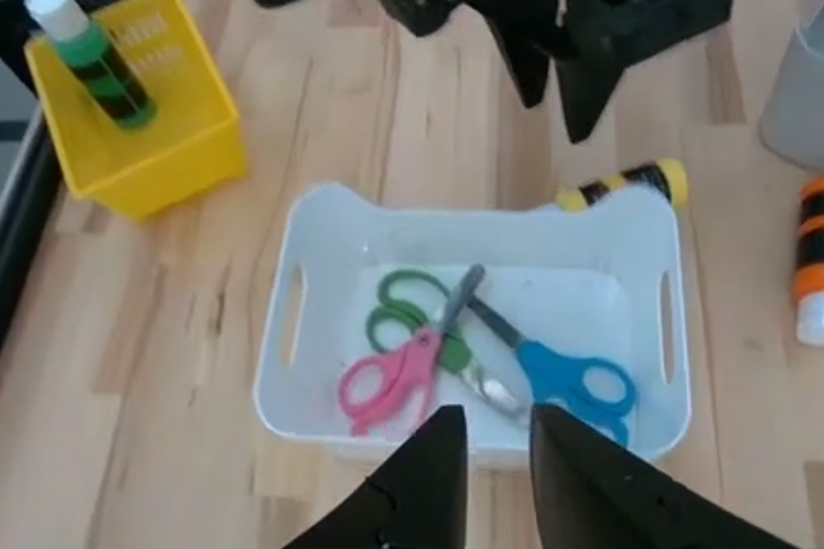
Would taping a card over the right half of the image leave the green bottle at 93,59 mostly uncovered?

yes

Which way should the camera pan to bring the green bottle at 93,59 to the middle of the frame: left or right?

left

Which image half, right or left, should the arm drop a lid in so it shares a side with the part of the white plastic tray at 582,266?

right

To hide the part of the white plastic tray at 582,266, which half of the photo should you cover, the right or left?

right

